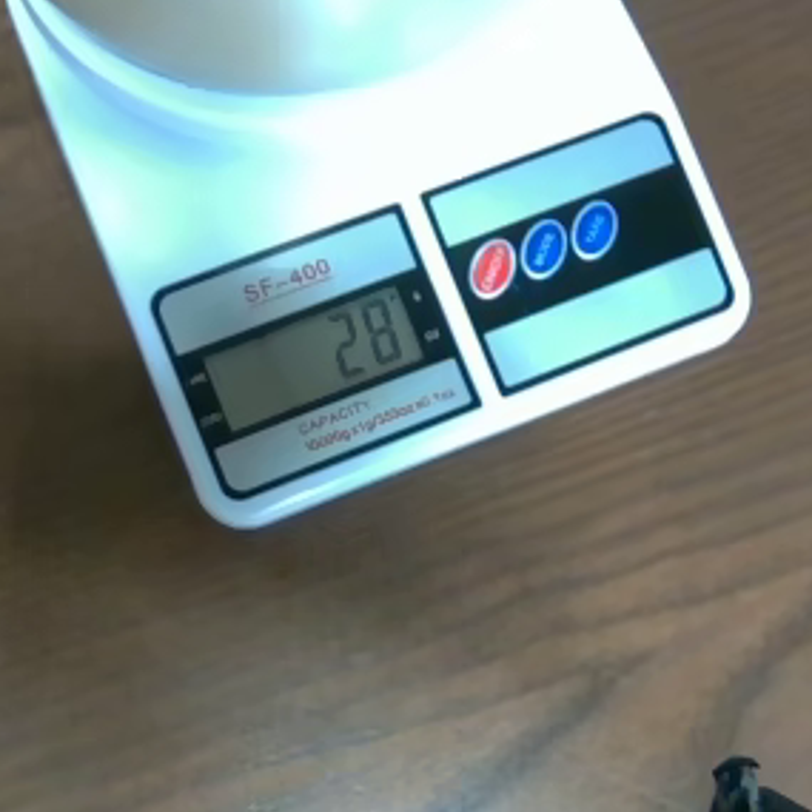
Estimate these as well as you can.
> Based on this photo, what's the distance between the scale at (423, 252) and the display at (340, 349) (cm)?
Roughly 3.3 centimeters
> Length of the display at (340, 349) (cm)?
Roughly 5.0 centimeters
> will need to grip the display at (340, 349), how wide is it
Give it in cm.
Roughly 2.0 centimeters
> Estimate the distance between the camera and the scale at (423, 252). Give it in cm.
Roughly 23.2 centimeters
